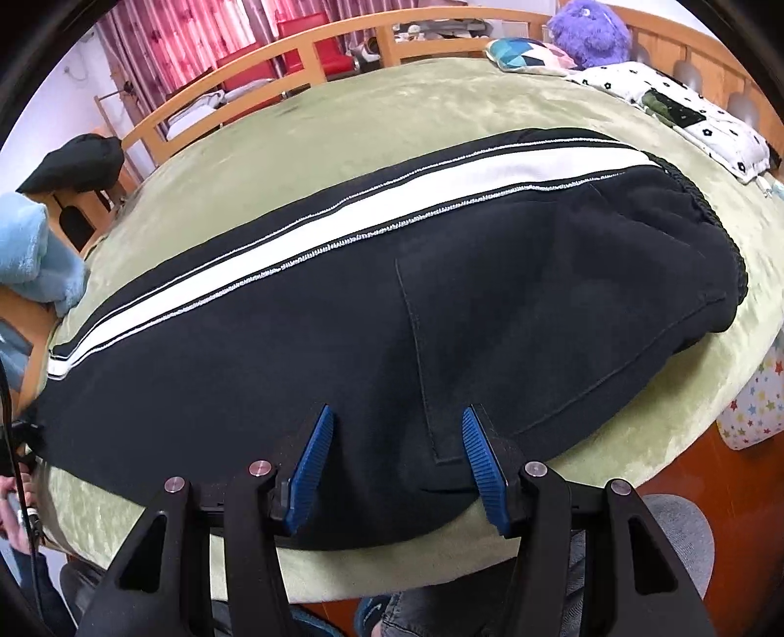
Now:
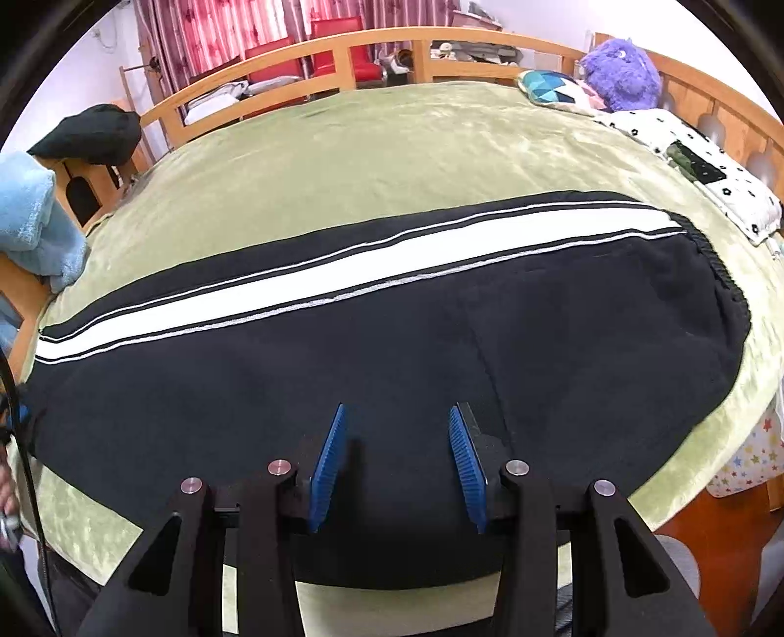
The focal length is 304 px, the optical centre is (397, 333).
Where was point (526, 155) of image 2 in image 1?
[491, 117]
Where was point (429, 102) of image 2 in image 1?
[397, 83]
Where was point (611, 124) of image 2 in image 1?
[584, 81]
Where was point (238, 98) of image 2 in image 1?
[215, 107]
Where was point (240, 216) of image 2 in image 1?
[223, 214]
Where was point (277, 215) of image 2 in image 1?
[256, 207]
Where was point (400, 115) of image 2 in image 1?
[369, 100]
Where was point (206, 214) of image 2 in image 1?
[194, 217]
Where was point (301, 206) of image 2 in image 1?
[277, 195]
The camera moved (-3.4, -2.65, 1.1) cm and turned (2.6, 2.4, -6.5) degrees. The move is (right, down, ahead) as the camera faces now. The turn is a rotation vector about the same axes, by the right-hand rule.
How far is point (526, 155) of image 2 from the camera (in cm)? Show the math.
Same point in image 1: (491, 117)
Lens distortion: too large to triangulate
Depth by eye ≈ 39.8 cm
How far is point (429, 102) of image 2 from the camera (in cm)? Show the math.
Same point in image 1: (397, 83)
Lens distortion: too large to triangulate
Depth by eye ≈ 62.8 cm
